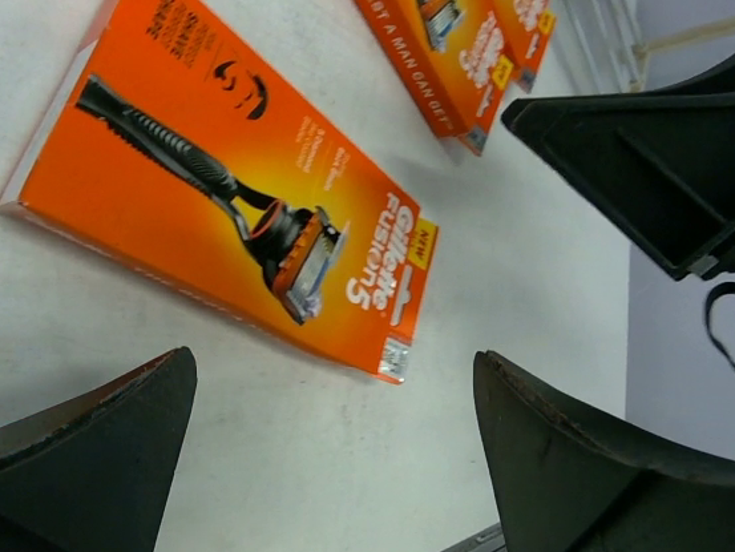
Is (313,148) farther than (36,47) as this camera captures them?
Yes

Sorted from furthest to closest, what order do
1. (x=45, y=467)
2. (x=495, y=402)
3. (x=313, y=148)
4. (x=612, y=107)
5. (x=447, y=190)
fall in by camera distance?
1. (x=447, y=190)
2. (x=313, y=148)
3. (x=612, y=107)
4. (x=495, y=402)
5. (x=45, y=467)

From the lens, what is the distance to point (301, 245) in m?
0.23

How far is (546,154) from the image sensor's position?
7.77 inches

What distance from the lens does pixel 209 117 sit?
194 mm

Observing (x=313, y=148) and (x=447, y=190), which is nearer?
(x=313, y=148)

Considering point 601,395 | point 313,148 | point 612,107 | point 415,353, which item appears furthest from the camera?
point 601,395

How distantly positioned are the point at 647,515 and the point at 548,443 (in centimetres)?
3.1

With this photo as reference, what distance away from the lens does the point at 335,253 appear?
0.24 m

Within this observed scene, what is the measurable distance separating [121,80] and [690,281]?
0.77 meters

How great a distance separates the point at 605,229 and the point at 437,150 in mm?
376

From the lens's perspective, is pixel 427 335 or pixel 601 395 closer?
pixel 427 335

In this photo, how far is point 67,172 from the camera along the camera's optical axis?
156mm

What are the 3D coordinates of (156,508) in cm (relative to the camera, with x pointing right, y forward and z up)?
(-4.9, 11.6, -5.4)

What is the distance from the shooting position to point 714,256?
0.20 meters

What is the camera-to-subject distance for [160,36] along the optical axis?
0.18 meters

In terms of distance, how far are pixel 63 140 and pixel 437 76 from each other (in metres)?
0.22

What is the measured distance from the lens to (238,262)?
202 millimetres

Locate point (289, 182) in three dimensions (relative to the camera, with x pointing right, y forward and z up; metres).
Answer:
(-0.033, 0.223, 0.039)

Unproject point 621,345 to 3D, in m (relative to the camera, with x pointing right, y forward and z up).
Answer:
(0.339, 0.701, -0.093)

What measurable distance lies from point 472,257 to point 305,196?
0.20 m

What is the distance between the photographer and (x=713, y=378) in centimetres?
70.0

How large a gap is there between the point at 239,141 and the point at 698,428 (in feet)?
2.46
